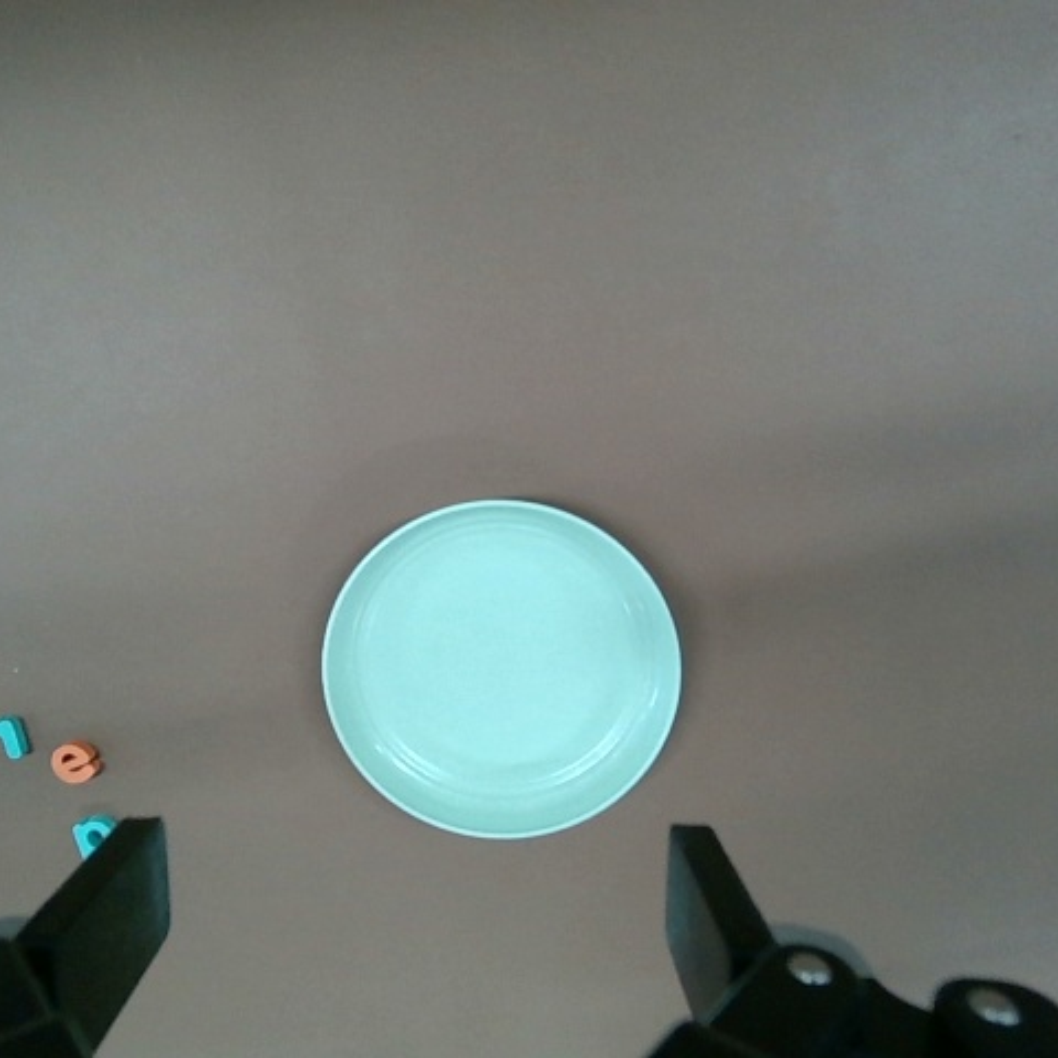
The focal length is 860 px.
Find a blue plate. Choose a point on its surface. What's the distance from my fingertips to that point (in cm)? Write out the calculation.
Where the fingertips would meet: pixel (425, 843), depth ~ 16.4 cm
Blue plate: pixel (503, 660), depth ~ 49.0 cm
Ahead = object depth - fingertip depth = 49.0 - 16.4 = 32.6 cm
Right of the fingertips ~ 2.3 cm
Down from the fingertips ~ 1.3 cm
Distance = sqrt(ahead**2 + right**2 + down**2) = sqrt(32.6**2 + 2.3**2 + 1.3**2) = 32.7 cm
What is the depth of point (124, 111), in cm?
44.1
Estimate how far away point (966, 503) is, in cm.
45.8
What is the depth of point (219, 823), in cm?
52.4
